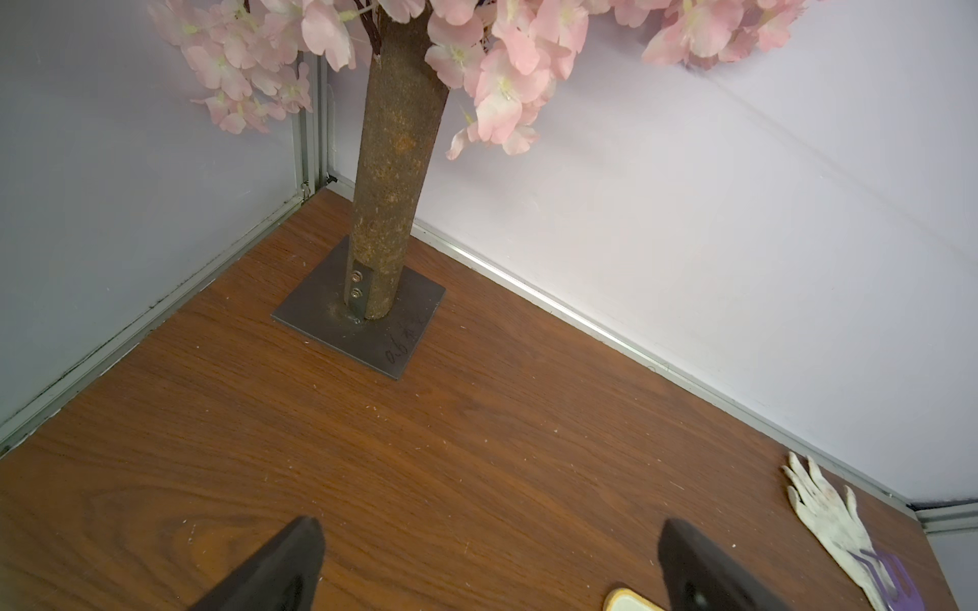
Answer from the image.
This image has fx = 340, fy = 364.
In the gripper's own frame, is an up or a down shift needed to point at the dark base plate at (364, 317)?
Down.
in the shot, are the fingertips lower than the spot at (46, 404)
Yes.
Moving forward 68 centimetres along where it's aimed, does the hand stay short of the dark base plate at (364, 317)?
No.
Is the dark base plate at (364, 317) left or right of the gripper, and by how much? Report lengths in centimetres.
14.0 centimetres to the left.
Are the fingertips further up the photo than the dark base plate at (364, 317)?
No.
